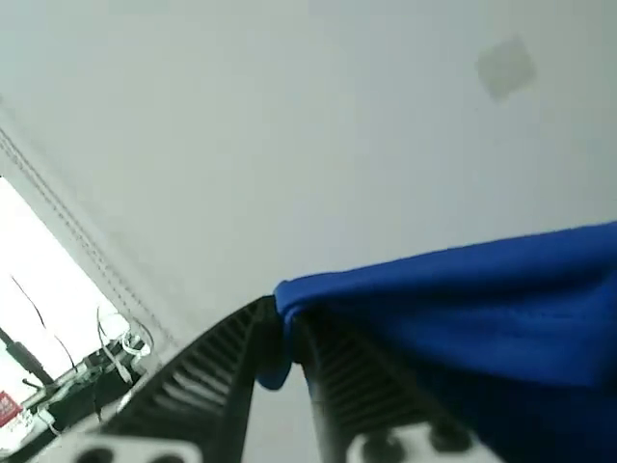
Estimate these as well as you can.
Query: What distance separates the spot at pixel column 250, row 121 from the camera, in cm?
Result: 57.3 cm
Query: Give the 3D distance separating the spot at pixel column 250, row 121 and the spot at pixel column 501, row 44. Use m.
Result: 0.313 m
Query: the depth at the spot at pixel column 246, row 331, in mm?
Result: 113 mm
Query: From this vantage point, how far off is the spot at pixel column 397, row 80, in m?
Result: 0.531 m
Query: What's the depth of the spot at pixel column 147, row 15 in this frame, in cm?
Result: 59.6 cm
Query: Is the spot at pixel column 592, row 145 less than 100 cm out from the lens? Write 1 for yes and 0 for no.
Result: 1
